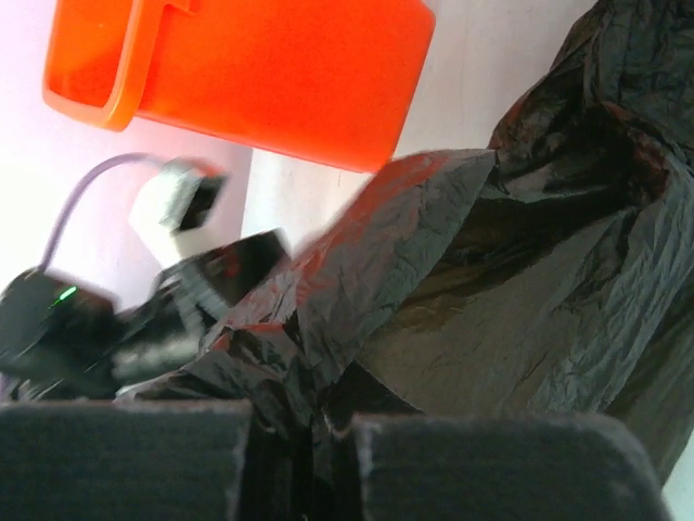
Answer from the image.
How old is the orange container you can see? Can't tell from the photo.
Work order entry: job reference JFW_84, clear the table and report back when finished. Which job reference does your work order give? The work order gives the job reference JFW_84.
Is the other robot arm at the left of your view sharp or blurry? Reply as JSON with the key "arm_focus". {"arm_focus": "blurry"}
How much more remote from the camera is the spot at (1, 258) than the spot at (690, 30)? About 25.1 cm
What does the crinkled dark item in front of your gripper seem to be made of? It seems to be made of thin plastic film.
